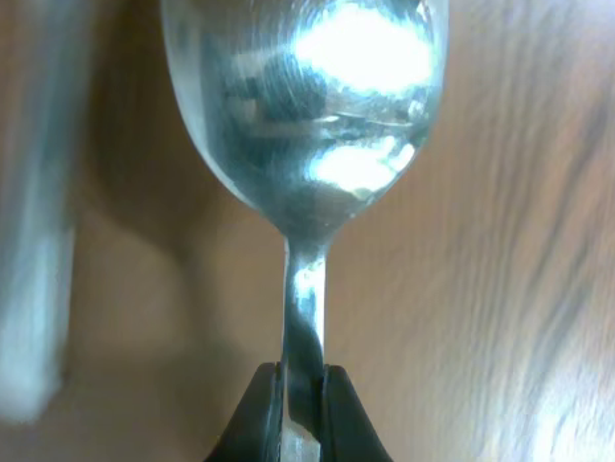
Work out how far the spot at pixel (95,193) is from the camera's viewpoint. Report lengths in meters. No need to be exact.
Looks like 0.10 meters.

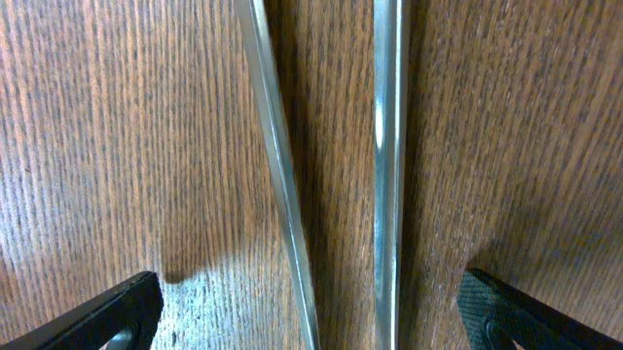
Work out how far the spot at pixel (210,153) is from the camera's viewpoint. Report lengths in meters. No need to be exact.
Looks like 0.09 meters.

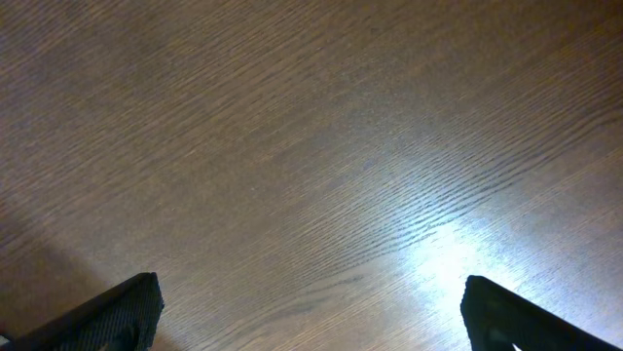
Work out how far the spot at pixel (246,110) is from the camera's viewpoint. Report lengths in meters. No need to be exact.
Looks like 0.23 meters.

